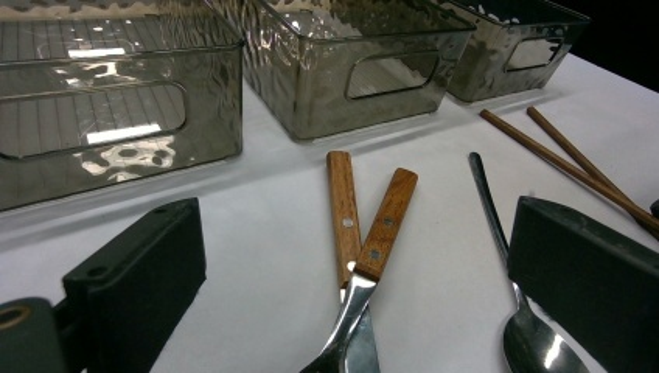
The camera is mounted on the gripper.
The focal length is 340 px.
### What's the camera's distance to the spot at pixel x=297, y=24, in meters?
0.414

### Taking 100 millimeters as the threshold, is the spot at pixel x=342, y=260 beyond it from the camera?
Yes.

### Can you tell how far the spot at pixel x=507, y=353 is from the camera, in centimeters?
15.4

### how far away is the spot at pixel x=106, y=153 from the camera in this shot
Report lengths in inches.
6.8

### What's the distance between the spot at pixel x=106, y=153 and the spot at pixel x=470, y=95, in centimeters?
29.9

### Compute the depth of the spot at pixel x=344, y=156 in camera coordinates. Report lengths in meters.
0.223

